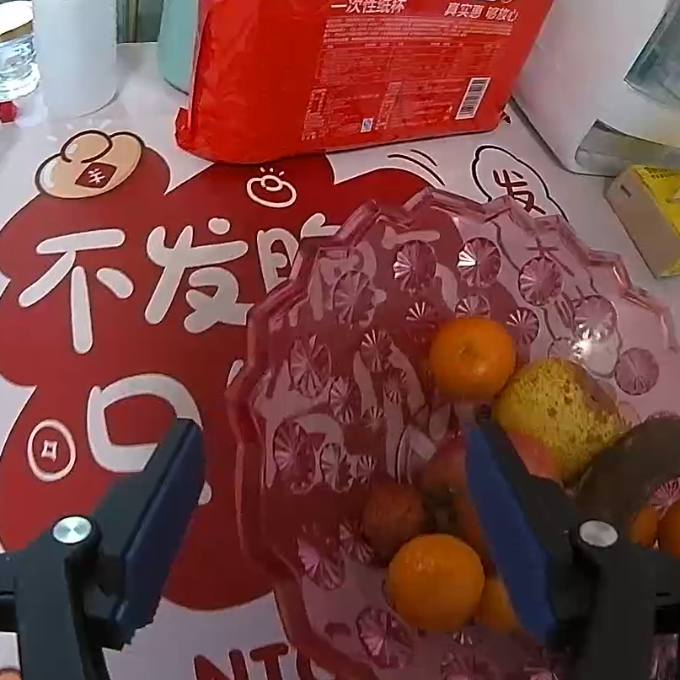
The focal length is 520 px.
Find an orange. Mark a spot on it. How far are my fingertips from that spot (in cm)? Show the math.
Where the fingertips would meet: at (327, 434), depth ≈ 13.1 cm
Orange: at (472, 356), depth ≈ 25.2 cm
Forward = object depth - fingertip depth = 25.2 - 13.1 = 12.1 cm
Right of the fingertips ≈ 7.2 cm
Down from the fingertips ≈ -0.6 cm
Straight-line distance = √(forward² + right² + down²) = √(12.1² + 7.2² + (-0.6)²) = 14.1 cm
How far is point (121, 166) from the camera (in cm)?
32.2
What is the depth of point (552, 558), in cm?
7.1
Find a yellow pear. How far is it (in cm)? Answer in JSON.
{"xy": [556, 411], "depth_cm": 22.9}
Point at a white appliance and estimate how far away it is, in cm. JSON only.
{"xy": [653, 24], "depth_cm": 29.4}
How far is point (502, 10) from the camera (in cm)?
31.8
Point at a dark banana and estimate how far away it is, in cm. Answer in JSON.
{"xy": [640, 466], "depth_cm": 19.8}
